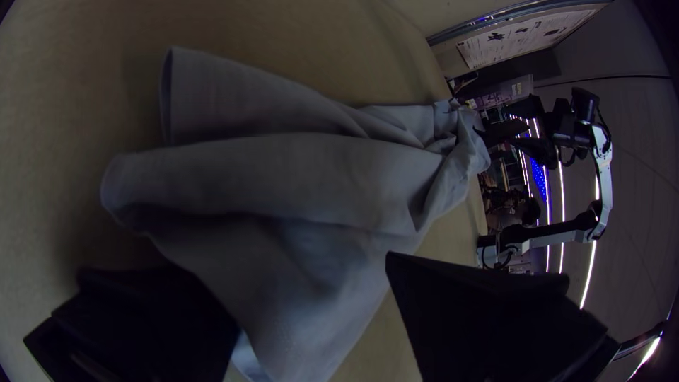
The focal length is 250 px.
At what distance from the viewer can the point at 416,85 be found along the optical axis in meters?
0.386

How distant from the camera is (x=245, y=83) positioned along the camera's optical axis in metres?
0.100

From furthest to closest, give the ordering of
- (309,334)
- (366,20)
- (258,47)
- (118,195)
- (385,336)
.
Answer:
(366,20), (385,336), (258,47), (309,334), (118,195)

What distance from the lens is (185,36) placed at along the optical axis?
0.100 metres

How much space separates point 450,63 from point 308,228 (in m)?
1.647

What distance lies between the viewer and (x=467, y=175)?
264mm

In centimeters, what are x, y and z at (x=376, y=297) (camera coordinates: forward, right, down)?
(14.4, 3.4, 6.6)

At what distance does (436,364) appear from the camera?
2.49 inches

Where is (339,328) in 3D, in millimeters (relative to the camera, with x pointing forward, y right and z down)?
(116, 8, 72)

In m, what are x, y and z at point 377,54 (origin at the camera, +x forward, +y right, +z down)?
(0.284, 0.071, -0.187)

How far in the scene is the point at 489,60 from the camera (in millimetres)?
1347

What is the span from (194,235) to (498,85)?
520.8 cm

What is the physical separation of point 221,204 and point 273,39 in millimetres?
132

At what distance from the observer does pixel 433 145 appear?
28.9 cm

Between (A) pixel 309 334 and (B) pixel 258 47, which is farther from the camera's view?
(B) pixel 258 47

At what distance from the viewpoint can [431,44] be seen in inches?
31.61

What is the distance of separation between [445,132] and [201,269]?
15.58 inches

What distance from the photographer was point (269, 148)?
0.098 m

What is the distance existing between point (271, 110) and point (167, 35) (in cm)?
7.9

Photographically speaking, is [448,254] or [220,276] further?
[448,254]

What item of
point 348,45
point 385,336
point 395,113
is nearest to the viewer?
point 385,336

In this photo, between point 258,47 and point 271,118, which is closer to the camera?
point 271,118

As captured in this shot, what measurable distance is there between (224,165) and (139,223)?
0.040 m
